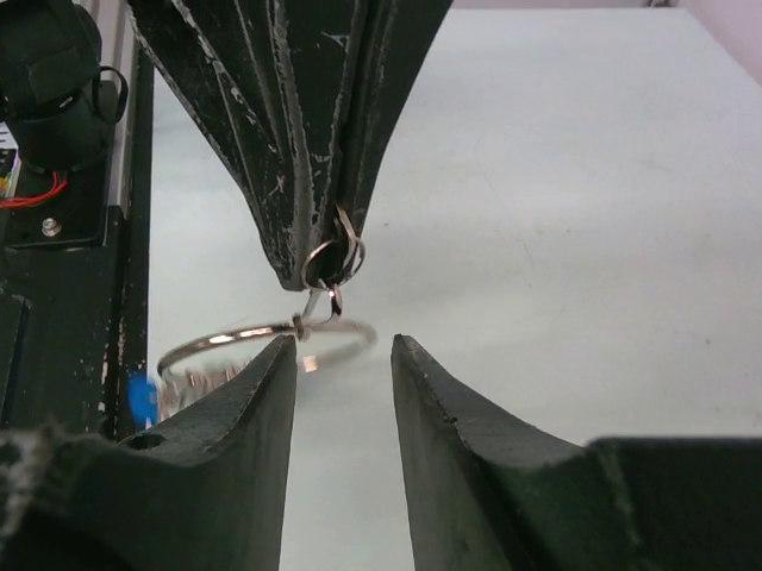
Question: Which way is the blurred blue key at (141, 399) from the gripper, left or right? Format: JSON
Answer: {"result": "left"}

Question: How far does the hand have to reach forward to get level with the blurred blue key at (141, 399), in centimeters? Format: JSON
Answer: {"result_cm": 8}

